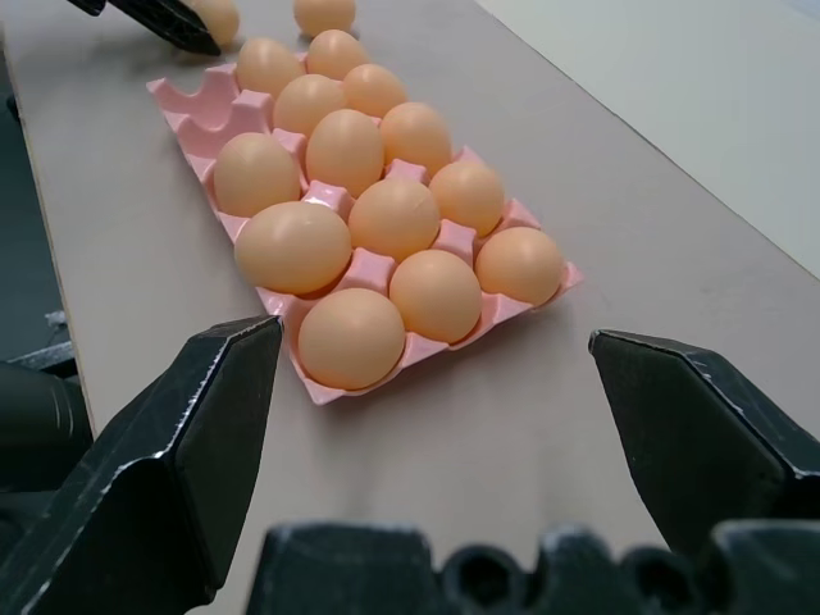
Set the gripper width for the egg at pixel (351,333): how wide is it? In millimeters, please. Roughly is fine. About 42 mm
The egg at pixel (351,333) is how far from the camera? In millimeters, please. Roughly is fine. About 190 mm
